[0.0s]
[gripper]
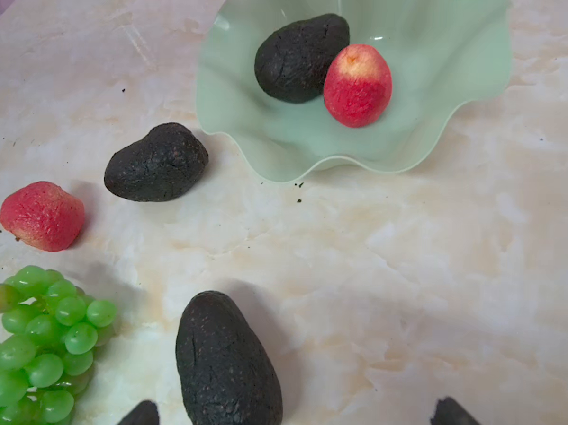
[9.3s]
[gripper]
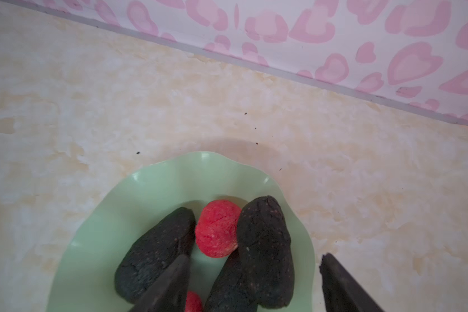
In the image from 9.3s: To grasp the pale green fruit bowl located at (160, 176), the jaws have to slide left.
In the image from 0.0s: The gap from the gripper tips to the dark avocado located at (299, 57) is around 9.5 in.
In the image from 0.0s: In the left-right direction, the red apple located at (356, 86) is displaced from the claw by 1.9 in right.
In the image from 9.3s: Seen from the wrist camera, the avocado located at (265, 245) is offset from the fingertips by 0.5 in right.
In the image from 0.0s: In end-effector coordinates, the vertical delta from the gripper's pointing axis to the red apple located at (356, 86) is 2.9 in up.
